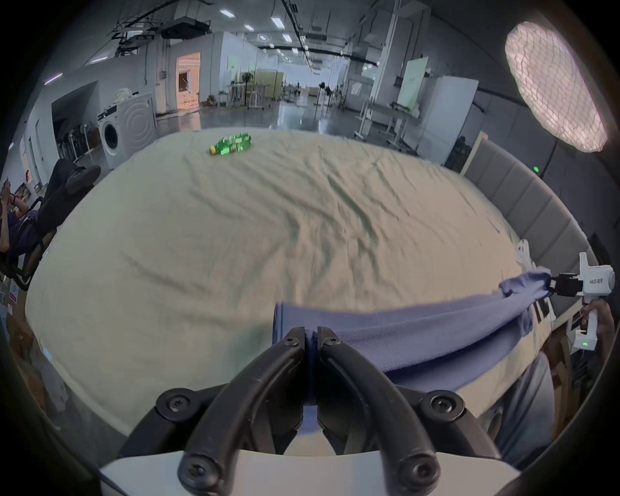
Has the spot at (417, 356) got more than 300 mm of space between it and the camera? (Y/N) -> N.
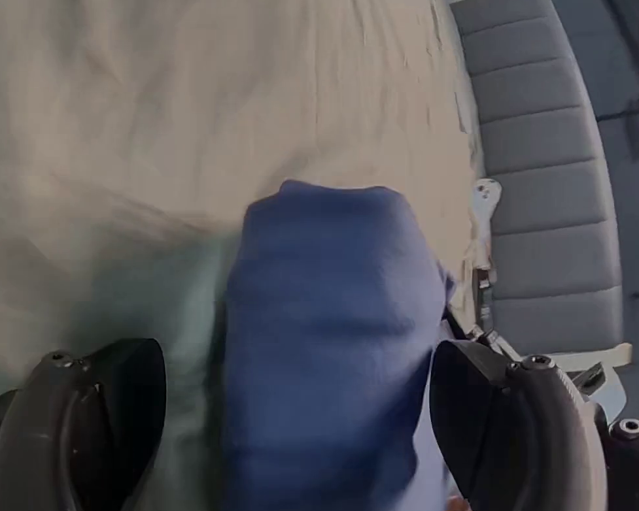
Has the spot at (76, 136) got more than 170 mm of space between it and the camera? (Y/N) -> N.
